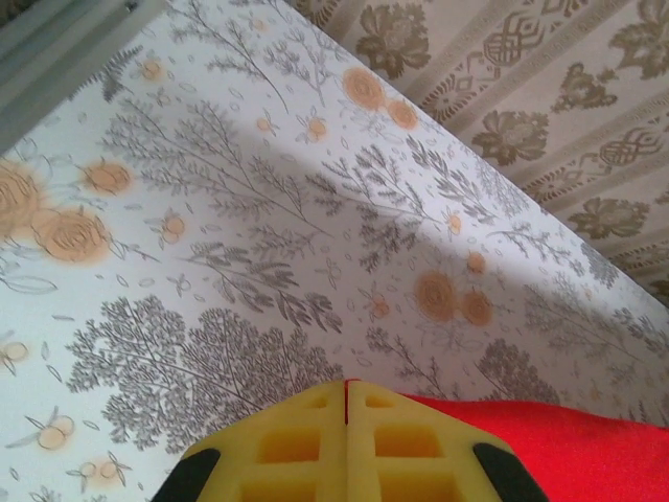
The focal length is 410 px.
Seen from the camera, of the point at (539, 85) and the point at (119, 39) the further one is the point at (539, 85).
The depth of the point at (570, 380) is 35 centimetres.
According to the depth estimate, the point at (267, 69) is 30 centimetres from the camera.
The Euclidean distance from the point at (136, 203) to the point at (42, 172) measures 5 centimetres.
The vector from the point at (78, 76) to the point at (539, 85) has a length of 33 centimetres.
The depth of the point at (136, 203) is 24 centimetres.
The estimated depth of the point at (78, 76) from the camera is 24 centimetres.
